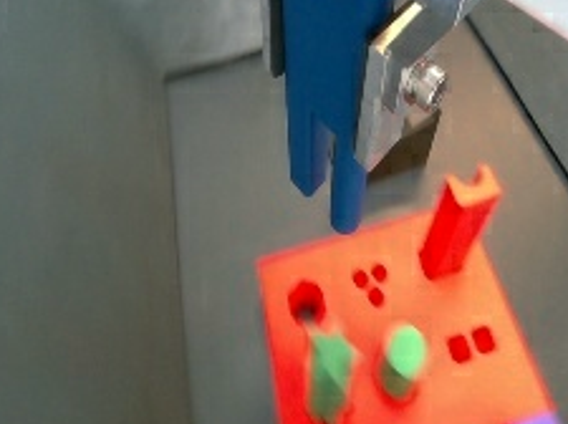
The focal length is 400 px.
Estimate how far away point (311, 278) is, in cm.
39.6
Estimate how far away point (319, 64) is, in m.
0.14
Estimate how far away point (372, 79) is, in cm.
11.4
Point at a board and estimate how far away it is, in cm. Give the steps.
Location: (531, 369)
Edges: (275, 410), (521, 335)
Apparent span = √((521 − 275)² + (410 − 335)²) = 257 px
Physical span ≈ 23.4 cm
Distance = focal length × physical span ÷ apparent span = 400 × 23.4 ÷ 257 = 36.4 cm
